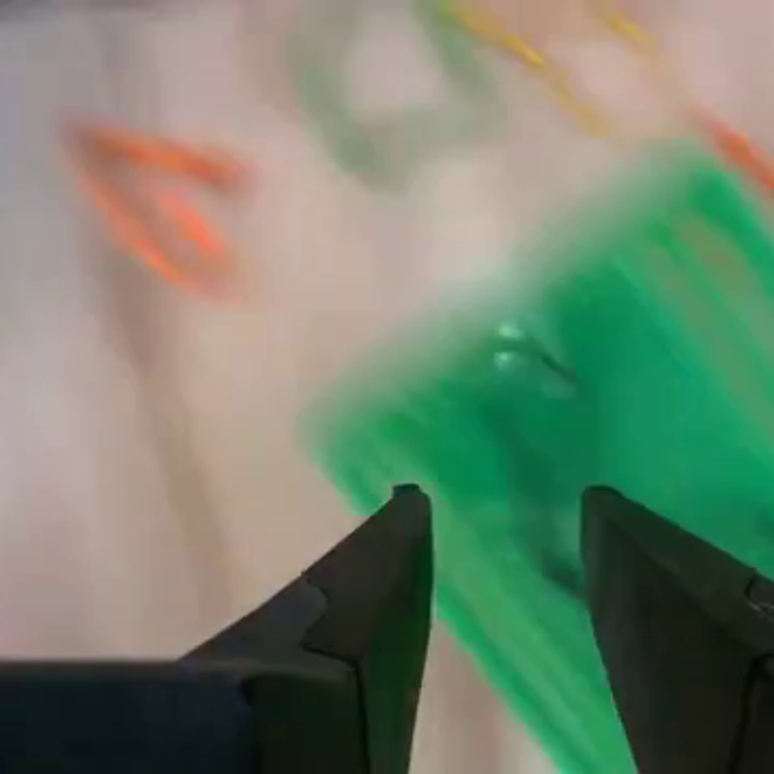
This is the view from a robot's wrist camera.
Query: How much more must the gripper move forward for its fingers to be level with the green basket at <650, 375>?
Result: Roughly 4.2 inches ahead of the tips.
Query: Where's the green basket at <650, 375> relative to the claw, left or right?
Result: Right, that's it.
